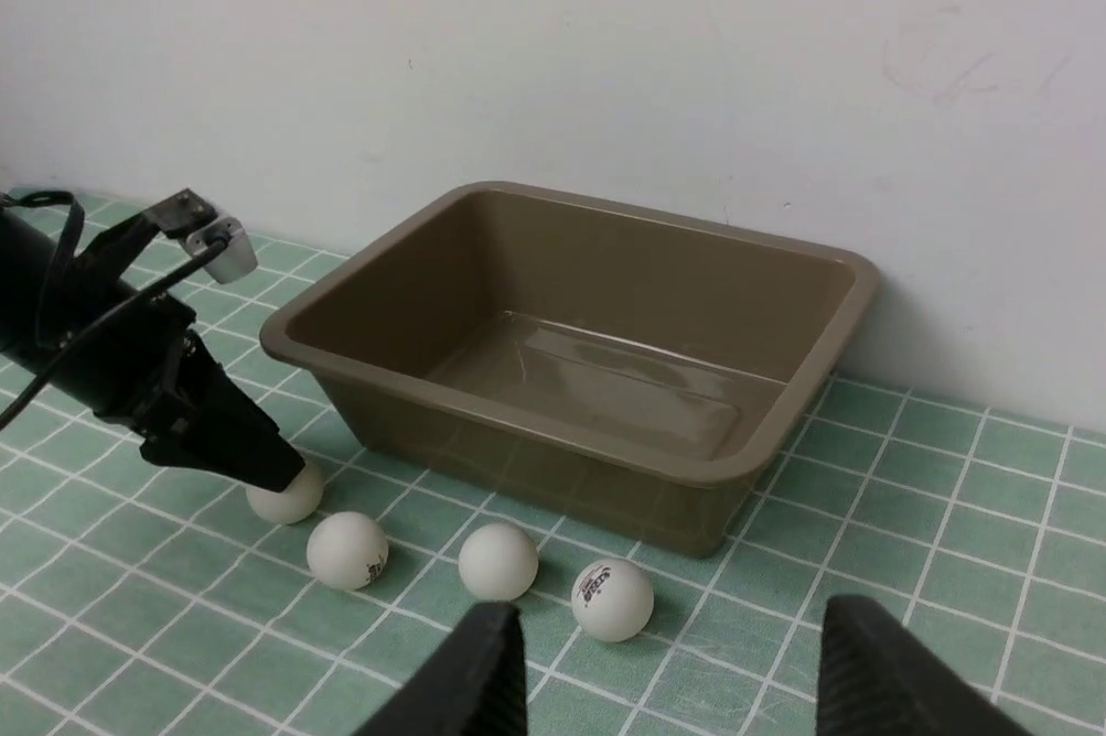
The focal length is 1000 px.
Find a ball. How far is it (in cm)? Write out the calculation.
Position in the image: (613, 596)
Opposite edges: (570, 600), (653, 600)
Apparent span = 653 - 570 = 83 px
True span ≈ 4.0 cm
Depth = focal length * true span / apparent span = 1000 * 4.0 / 83 = 48.2 cm
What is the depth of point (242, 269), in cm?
48.5
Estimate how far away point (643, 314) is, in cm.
68.3
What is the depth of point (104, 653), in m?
0.514
